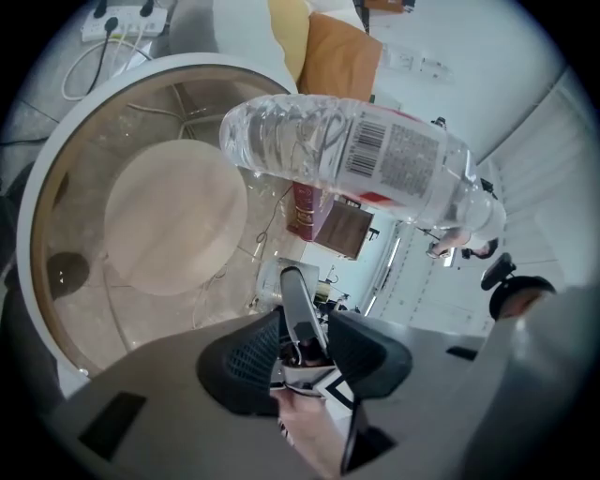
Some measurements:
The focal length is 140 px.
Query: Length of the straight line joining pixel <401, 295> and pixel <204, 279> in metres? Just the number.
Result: 4.93
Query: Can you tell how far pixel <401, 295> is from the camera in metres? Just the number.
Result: 3.65
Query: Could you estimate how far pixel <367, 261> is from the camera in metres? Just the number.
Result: 5.68
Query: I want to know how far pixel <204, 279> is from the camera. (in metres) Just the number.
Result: 0.46
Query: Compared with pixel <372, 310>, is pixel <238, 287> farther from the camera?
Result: no
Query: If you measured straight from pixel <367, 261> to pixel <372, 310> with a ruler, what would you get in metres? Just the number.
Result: 2.05
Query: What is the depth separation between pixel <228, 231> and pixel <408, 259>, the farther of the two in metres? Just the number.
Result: 3.67
